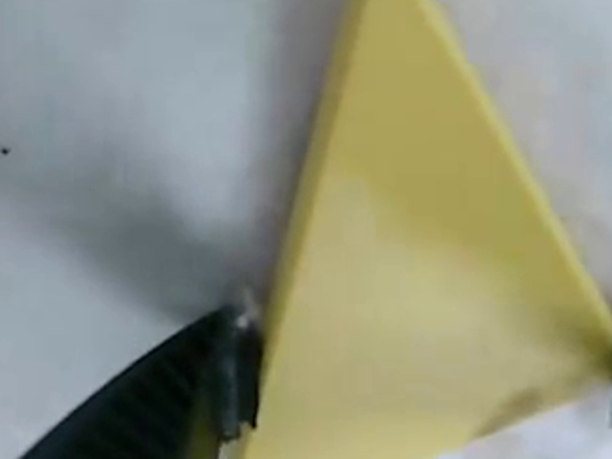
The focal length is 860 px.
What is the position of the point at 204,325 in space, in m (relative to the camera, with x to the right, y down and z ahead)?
(-0.014, 0.013, 0.120)

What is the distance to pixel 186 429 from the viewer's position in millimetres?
100

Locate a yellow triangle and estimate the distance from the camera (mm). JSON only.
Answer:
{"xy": [422, 269], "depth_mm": 112}

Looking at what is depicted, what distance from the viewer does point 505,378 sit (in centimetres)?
12.2

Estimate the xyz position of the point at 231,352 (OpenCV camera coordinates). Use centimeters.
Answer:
(-1.0, 1.6, 11.4)

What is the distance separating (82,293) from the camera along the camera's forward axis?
0.124m

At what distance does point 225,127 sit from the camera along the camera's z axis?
0.351 ft

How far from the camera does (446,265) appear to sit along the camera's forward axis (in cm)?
11.2

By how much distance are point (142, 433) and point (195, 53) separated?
4.4 centimetres

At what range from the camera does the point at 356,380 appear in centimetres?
12.5

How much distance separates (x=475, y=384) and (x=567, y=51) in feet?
0.165

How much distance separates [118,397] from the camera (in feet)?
0.338

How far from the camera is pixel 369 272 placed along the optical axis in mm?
113

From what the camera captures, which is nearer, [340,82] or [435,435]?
[340,82]

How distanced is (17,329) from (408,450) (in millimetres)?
62

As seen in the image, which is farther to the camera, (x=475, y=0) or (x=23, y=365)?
(x=23, y=365)

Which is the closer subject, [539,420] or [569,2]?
[569,2]
